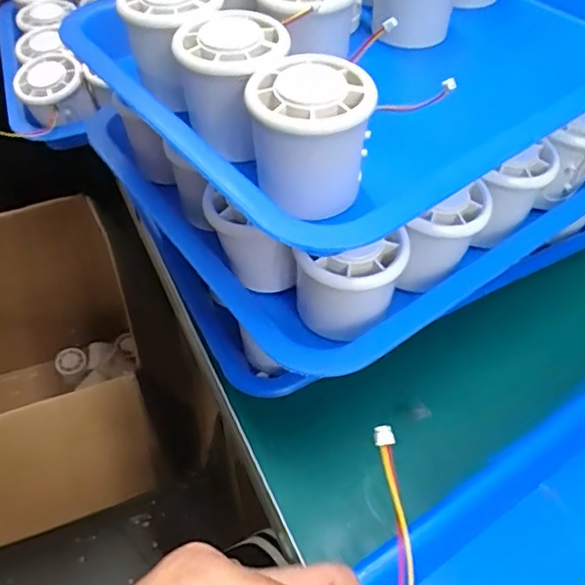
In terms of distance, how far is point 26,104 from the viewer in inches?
18.43

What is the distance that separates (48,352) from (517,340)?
103.9cm

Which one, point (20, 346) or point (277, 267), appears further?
point (20, 346)

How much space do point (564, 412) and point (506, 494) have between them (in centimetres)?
5.7

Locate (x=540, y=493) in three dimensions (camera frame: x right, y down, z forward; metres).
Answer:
(0.139, 0.112, 0.320)

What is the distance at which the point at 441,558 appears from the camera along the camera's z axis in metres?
0.29

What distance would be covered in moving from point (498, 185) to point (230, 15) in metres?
0.17

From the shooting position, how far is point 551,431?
0.32m

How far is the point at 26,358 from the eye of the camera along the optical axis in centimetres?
117.1

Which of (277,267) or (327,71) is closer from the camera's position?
(327,71)

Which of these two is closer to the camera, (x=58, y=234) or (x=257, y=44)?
(x=257, y=44)

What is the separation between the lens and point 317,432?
0.35 meters

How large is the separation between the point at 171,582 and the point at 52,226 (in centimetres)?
84.4

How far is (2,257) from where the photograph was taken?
96.3 centimetres

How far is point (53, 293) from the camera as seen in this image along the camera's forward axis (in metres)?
1.07

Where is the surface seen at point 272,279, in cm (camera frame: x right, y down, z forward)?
(-1.1, -0.7, 32.0)

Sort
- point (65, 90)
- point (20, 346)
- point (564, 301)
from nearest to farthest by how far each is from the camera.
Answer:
point (564, 301) < point (65, 90) < point (20, 346)

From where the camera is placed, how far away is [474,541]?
303 mm

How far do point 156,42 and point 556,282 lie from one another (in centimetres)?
30.3

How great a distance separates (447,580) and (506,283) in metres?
0.19

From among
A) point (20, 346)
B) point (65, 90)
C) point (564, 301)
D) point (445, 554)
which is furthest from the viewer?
point (20, 346)

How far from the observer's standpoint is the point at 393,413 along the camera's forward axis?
351 mm

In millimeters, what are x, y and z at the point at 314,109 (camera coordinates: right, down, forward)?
(9, -77, 241)
